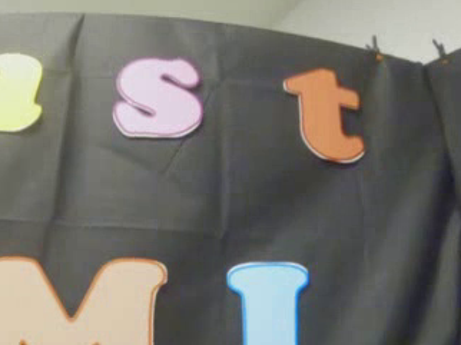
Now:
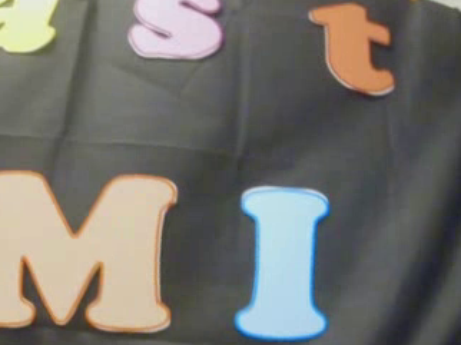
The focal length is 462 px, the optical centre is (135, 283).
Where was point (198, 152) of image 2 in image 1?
[184, 232]
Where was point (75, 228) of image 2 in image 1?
[71, 312]
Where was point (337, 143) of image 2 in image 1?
[313, 214]
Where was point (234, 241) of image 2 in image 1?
[222, 316]
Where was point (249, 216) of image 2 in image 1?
[235, 292]
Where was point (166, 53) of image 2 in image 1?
[150, 132]
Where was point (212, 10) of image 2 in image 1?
[192, 85]
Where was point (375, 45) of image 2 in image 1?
[345, 110]
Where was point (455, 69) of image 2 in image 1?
[421, 126]
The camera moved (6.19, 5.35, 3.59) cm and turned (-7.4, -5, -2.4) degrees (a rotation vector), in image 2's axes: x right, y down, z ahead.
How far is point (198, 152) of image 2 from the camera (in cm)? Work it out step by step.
Same point in image 1: (184, 232)
Lens distortion: too large to triangulate
Depth by eye ≈ 82.9 cm
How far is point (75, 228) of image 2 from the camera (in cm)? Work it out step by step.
Same point in image 1: (71, 312)
Lens distortion: too large to triangulate
Depth by eye ≈ 81.9 cm
